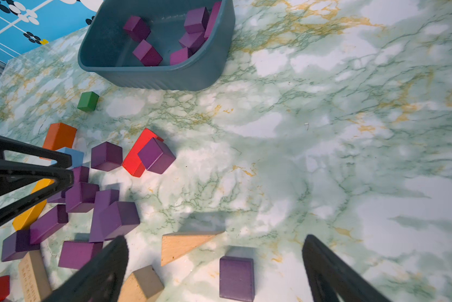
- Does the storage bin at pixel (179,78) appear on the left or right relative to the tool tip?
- Left.
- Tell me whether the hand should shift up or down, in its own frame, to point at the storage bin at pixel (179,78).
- Up.
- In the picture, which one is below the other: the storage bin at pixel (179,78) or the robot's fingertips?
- The robot's fingertips.
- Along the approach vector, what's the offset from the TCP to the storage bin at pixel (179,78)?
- 17.3 cm.
